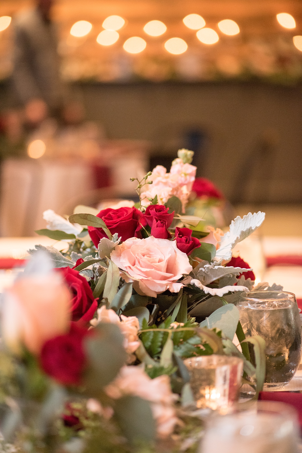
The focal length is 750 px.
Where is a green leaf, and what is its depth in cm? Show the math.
Pixel: (103, 356)
Edges: (94, 395), (111, 323)
Span in the image = √((111 − 94)² + (395 − 323)²) = 74 px
True span ≈ 6.2 cm
Depth = focal length × true span / span in the image = 750 × 6.2 / 74 = 62.8 cm
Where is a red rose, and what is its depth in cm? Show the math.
Pixel: (65, 356)
Edges: (59, 381), (73, 322)
Span in the image = √((73 − 59)² + (381 − 322)²) = 61 px
True span ≈ 5.1 cm
Depth = focal length × true span / span in the image = 750 × 5.1 / 61 = 62.7 cm
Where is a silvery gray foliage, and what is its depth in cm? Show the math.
Pixel: (238, 233)
Edges: (214, 258), (260, 210)
Span in the image = √((260 − 214)² + (258 − 210)²) = 66 px
True span ≈ 8.4 cm
Depth = focal length × true span / span in the image = 750 × 8.4 / 66 = 95.5 cm
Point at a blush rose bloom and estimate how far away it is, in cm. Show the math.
Pixel: (151, 265)
Edges: (112, 252), (189, 273)
Span in the image = √((189 − 112)² + (273 − 252)²) = 80 px
True span ≈ 9.5 cm
Depth = focal length × true span / span in the image = 750 × 9.5 / 80 = 89.1 cm
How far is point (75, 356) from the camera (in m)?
0.634
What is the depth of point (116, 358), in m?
0.642
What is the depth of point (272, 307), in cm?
90.9
